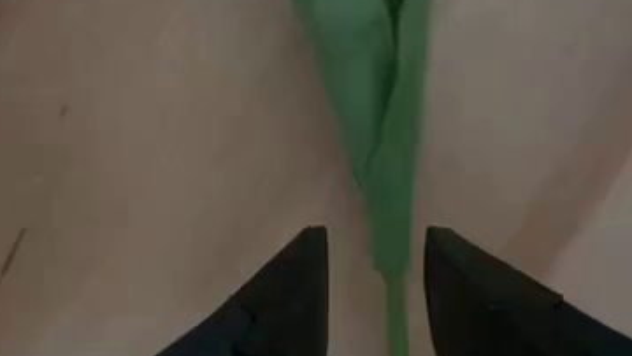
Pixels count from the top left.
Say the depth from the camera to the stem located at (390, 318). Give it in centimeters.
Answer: 13.3 cm
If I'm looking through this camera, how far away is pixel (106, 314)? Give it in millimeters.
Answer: 128 mm
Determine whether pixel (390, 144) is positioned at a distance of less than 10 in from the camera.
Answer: yes
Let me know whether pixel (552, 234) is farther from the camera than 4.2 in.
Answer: yes
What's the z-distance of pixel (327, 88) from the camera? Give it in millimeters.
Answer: 123 mm
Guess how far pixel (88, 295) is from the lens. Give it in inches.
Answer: 5.0 in
